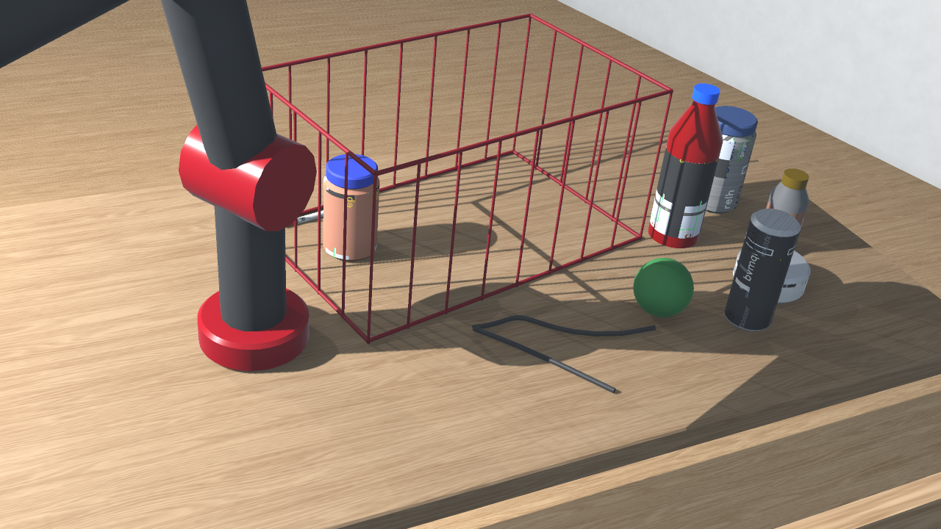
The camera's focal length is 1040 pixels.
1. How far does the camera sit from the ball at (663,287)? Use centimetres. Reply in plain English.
The camera is 113.3 centimeters from the ball at (663,287).
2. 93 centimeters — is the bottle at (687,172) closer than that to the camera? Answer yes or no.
No.
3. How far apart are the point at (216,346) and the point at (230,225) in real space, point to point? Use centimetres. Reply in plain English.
approx 13.3 centimeters
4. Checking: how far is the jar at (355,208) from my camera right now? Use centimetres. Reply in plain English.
116.7 centimeters from the camera.
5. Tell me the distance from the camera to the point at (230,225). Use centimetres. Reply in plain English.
Maybe 96.9 centimeters.
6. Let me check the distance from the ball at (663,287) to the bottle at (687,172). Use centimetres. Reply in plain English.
I'd say 17.9 centimeters.
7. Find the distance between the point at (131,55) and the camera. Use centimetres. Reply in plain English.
370.8 centimeters.
